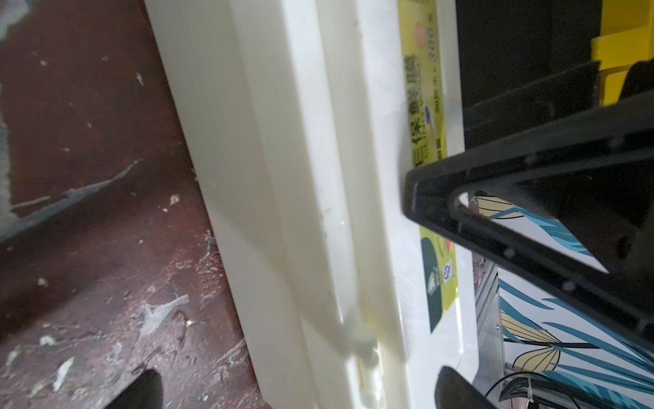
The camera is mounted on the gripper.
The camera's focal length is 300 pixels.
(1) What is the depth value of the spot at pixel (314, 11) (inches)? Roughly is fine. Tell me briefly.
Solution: The spot at pixel (314, 11) sits 3 inches from the camera.
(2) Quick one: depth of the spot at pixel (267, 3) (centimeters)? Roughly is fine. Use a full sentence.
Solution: The distance from the camera to the spot at pixel (267, 3) is 8 centimeters.
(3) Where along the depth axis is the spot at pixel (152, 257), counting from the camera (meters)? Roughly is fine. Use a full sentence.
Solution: From where the picture was taken, the spot at pixel (152, 257) is about 0.13 meters away.
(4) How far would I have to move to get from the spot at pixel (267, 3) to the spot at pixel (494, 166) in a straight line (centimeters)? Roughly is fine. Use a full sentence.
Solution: The distance of the spot at pixel (267, 3) from the spot at pixel (494, 166) is about 8 centimeters.
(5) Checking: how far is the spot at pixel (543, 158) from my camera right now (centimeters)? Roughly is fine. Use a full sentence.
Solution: In this image, the depth of the spot at pixel (543, 158) is roughly 8 centimeters.
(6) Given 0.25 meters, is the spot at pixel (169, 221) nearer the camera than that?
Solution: Yep
